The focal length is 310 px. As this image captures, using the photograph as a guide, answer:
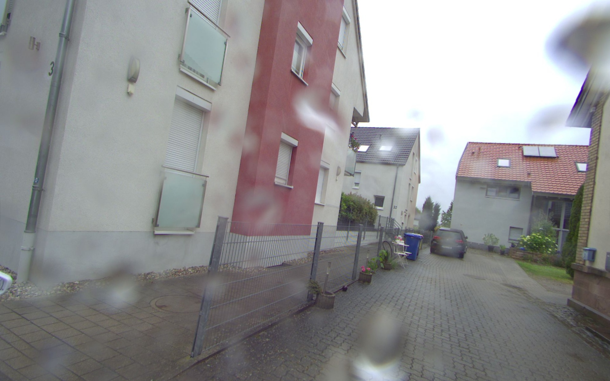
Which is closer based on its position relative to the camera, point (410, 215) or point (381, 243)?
point (381, 243)

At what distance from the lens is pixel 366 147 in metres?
28.4

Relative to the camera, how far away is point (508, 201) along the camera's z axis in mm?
25540

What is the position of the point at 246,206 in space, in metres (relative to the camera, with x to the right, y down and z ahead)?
(-1.39, 0.16, 7.20)

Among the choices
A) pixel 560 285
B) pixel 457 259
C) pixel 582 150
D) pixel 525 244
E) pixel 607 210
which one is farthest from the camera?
pixel 582 150

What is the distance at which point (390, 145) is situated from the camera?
27.7 m

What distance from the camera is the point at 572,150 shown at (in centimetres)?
2732

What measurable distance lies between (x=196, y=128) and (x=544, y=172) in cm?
2842

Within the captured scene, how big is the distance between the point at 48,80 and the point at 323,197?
893 cm

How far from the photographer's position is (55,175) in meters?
4.15

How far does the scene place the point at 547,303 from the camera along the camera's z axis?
8.83 m

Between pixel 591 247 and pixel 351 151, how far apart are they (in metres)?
8.73

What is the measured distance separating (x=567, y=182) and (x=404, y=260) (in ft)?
67.5

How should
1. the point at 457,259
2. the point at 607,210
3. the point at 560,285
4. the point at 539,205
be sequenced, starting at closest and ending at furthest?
1. the point at 607,210
2. the point at 560,285
3. the point at 457,259
4. the point at 539,205

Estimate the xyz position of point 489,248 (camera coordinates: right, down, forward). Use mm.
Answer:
(15063, 3934, 25844)

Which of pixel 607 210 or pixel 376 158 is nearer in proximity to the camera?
pixel 607 210

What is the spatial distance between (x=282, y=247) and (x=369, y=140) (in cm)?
2287

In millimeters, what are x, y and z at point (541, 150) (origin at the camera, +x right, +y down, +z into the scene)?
(20826, -4130, 27809)

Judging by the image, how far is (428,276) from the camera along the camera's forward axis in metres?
9.85

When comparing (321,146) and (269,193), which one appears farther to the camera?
(321,146)

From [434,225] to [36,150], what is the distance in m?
36.2

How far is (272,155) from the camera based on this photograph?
25.0 feet

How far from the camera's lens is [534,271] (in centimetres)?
1586
